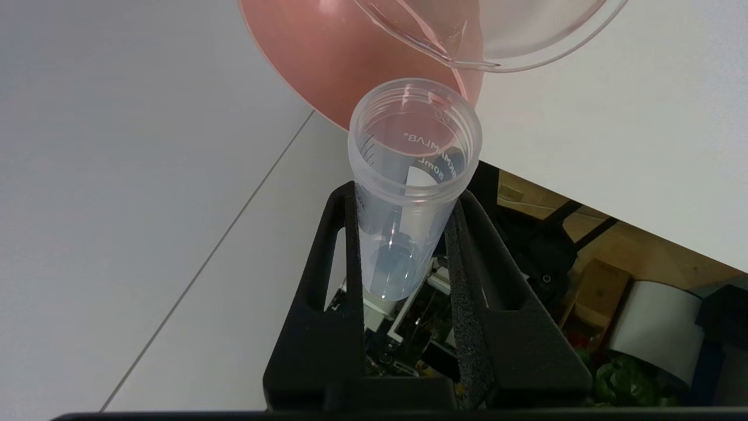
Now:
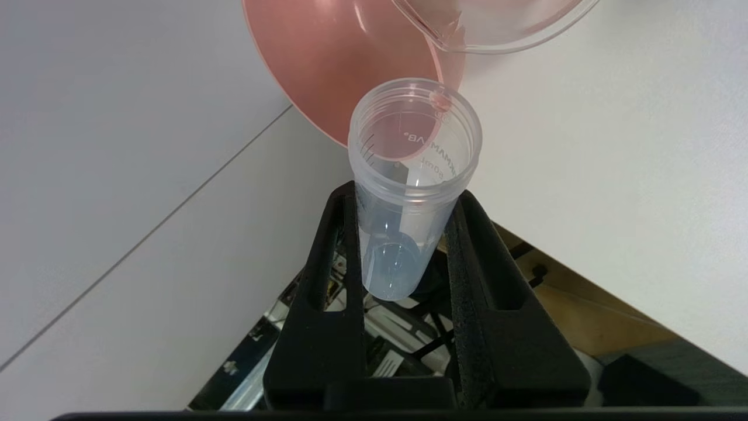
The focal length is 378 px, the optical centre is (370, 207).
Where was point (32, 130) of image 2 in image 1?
[94, 188]
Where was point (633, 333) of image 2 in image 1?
hidden
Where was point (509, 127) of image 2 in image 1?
[551, 96]
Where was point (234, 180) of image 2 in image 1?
[281, 184]
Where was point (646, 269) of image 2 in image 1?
[735, 227]
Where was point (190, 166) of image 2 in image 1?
[237, 183]
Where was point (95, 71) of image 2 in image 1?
[133, 121]
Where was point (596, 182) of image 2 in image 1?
[662, 143]
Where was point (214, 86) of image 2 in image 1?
[243, 103]
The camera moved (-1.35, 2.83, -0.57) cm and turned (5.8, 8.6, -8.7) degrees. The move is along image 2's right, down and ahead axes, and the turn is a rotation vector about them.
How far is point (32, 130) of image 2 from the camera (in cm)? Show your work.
In image 1: (94, 188)
Lens distortion: small
Without the rotation = (94, 188) rotated by (-5.8, -8.6, 8.7) degrees = (2, 175)
Shift in y = 175 − 130 = 45 px
Pixels from centre = 175 − 207 = -32 px
Depth = (focal length × move down − pixels from centre × move ahead) / shift = (378 × 2.83 − (-32) × (-0.57)) / 45 = (1069.74 − 18.24) / 45 = 1051.5 / 45 = 23.4 cm
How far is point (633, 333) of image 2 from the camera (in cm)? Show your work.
In image 1: hidden, so can't triangulate
Estimated depth ≈ 212.9 cm
